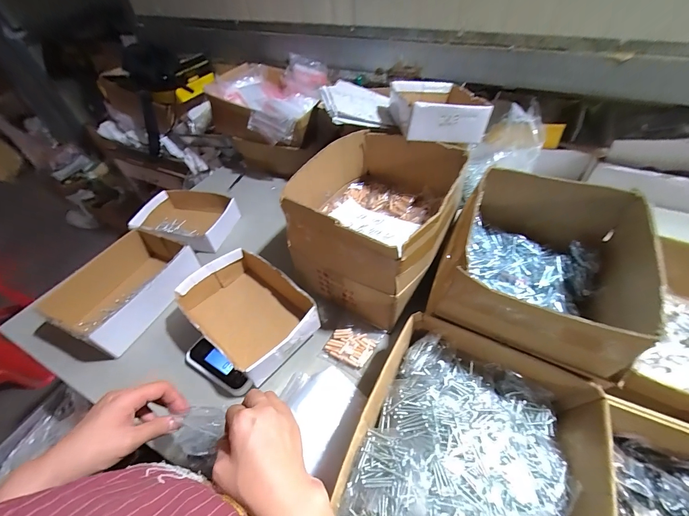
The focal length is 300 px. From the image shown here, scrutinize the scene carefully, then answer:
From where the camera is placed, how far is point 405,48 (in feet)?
2.622

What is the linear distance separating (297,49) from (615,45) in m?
0.888

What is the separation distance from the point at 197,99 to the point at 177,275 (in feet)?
2.465

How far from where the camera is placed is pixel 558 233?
0.623 metres

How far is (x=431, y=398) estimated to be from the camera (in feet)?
1.353

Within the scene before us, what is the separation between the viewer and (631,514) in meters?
0.391

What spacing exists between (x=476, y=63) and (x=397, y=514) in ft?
3.149

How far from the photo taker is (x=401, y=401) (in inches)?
16.52

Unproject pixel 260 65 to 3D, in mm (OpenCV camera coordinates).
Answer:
(-287, -655, 1005)

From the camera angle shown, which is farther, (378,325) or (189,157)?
(189,157)

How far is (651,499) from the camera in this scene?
397 millimetres

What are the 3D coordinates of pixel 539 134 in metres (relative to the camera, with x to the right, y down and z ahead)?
(0.509, -0.322, 0.771)

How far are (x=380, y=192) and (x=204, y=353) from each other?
530 mm

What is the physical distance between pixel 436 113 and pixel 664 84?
1.857 feet

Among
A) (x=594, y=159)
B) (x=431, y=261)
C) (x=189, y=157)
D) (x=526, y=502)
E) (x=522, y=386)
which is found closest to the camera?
(x=526, y=502)

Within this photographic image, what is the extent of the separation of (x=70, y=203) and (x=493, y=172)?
9.213 feet

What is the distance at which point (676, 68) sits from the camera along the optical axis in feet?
2.090

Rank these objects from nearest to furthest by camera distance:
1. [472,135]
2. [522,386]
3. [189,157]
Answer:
[522,386] → [472,135] → [189,157]

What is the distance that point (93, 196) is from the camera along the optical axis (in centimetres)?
203.4

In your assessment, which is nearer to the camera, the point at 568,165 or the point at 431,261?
the point at 431,261

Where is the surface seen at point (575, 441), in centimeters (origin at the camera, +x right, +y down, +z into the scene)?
(31.3, 24.9, 40.1)

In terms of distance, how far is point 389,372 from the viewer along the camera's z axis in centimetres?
45.4

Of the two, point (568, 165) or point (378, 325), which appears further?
point (568, 165)
